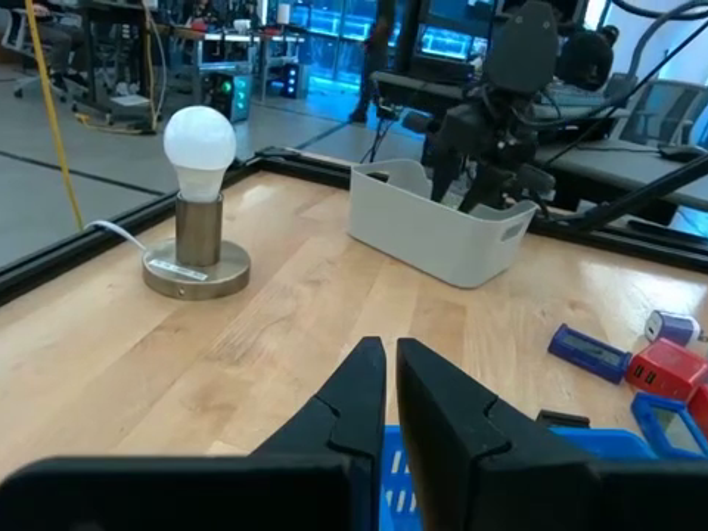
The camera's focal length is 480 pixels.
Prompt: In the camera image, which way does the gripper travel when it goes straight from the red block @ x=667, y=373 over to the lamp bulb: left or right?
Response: Left.

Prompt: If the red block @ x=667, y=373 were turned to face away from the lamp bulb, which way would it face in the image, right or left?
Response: Right.

